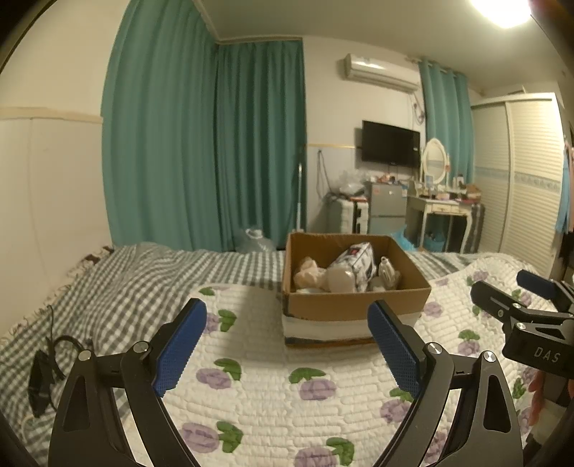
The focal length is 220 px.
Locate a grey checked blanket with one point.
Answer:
(125, 280)

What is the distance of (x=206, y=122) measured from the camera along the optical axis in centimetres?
165.5

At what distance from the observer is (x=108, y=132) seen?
1.749 ft

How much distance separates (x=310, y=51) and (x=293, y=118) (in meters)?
0.847

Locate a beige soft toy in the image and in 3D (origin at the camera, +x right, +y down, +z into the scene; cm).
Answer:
(308,275), at (4.4, 6.1, 39.7)

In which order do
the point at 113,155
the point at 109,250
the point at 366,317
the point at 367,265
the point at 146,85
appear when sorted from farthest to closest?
the point at 146,85
the point at 113,155
the point at 109,250
the point at 367,265
the point at 366,317

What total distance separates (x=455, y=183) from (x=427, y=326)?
99.53 inches

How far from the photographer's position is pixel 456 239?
203.1cm

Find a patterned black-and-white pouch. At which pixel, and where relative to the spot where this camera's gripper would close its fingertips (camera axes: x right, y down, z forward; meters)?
[355, 266], offset (0.111, 0.004, 0.203)

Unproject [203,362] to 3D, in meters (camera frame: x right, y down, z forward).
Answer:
(-0.115, 0.172, 0.267)

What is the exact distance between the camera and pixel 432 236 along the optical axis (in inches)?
77.15

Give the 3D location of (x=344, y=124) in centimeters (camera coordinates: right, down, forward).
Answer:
(59.9, -116.5, 192.4)

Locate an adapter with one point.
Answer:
(42, 374)

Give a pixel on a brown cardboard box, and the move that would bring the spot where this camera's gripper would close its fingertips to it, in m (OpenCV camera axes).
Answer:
[355,305], offset (0.089, 0.046, 0.131)

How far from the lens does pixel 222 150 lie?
1.950 metres

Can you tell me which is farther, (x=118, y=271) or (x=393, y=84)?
(x=393, y=84)

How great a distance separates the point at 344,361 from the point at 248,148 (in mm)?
2101

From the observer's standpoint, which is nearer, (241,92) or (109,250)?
(109,250)

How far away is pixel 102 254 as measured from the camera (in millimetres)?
522

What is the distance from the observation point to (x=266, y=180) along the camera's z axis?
212.9 centimetres

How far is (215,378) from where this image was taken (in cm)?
24.5

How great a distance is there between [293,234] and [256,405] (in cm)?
29.5
